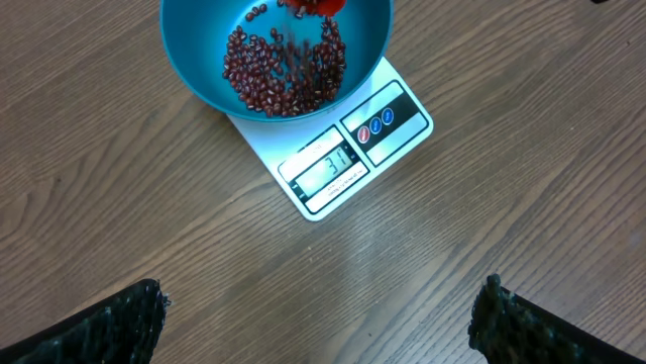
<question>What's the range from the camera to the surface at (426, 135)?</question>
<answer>311 mm</answer>
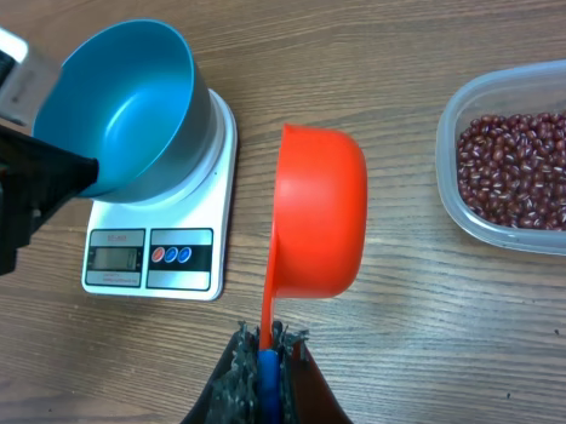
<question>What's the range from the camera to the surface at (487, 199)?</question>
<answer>257 mm</answer>
